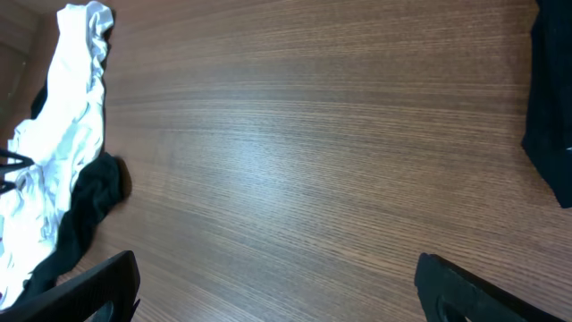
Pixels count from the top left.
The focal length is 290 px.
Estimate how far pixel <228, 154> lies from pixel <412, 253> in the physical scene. 0.228 meters
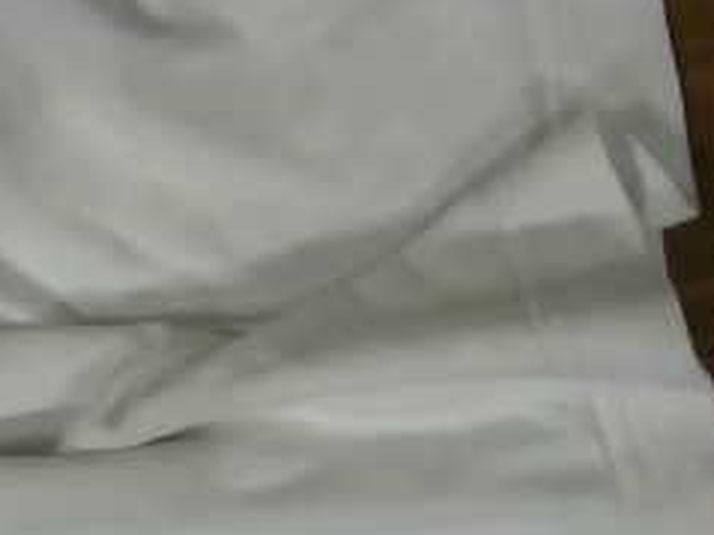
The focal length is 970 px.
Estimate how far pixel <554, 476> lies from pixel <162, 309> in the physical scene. 0.099 meters
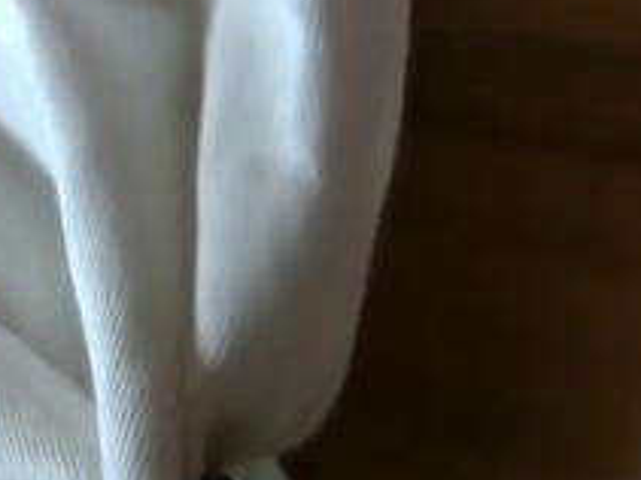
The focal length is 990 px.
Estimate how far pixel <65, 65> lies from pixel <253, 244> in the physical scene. 0.033 meters
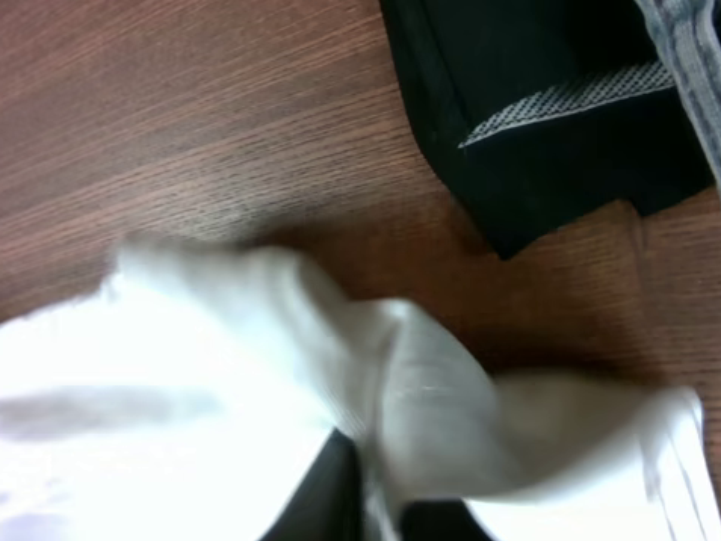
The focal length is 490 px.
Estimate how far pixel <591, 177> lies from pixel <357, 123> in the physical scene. 0.088 meters
